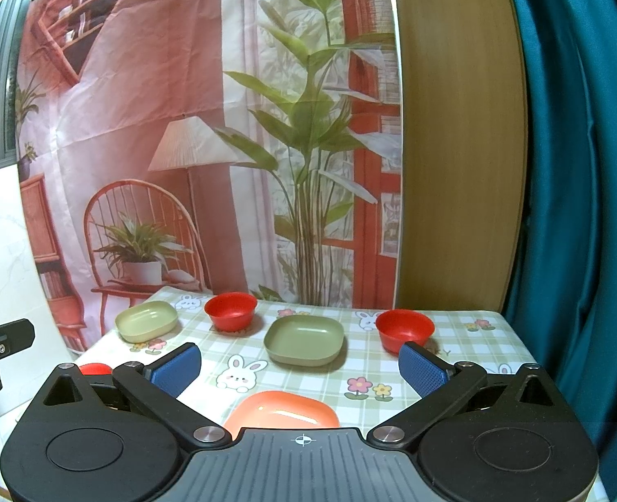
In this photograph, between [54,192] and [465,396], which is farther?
[54,192]

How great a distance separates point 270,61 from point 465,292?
29.25 inches

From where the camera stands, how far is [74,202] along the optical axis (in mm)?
737

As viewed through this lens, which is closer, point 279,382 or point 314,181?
point 279,382

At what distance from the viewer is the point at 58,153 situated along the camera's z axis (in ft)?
2.217

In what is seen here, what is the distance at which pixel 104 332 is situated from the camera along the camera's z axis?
0.893 m

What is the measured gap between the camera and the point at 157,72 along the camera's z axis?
598mm

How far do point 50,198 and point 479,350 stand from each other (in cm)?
126.8

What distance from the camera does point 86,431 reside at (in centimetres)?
4.3

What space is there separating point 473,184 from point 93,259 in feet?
3.667

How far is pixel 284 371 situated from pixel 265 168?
0.442 meters

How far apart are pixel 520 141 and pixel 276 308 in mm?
727

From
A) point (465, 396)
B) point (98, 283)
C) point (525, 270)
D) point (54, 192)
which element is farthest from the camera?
point (98, 283)

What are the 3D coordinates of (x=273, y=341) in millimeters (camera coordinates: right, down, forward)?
(-69, 176, 580)

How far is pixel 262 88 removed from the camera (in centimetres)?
61.2

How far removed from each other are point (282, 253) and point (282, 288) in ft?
0.338

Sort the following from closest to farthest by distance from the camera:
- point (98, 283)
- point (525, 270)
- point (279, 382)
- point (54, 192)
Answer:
point (279, 382), point (525, 270), point (54, 192), point (98, 283)

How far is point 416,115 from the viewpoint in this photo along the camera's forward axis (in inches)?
24.04

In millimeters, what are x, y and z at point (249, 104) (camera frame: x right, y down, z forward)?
(-129, -331, 628)

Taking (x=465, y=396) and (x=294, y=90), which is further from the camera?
(x=294, y=90)

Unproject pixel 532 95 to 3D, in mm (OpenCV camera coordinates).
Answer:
(515, -368, 498)

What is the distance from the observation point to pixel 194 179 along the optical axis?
70.8cm

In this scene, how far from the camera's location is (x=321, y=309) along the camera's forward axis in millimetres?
748
